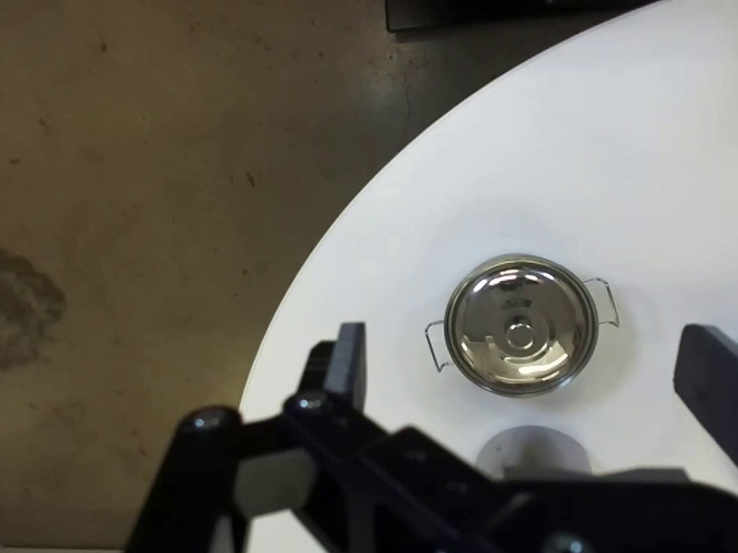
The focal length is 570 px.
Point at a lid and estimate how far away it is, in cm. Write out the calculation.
Position in the image: (520, 310)
Opposite edges: (454, 292), (588, 360)
Size in pixels = sqrt((588 - 454)**2 + (360 - 292)**2) = 150 px
Actual size ~ 9.2 cm
Depth = focal length * actual size / size in pixels = 570 * 9.2 / 150 = 35.0 cm
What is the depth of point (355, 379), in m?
0.127
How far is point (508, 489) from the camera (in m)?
0.087
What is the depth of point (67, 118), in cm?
134.5
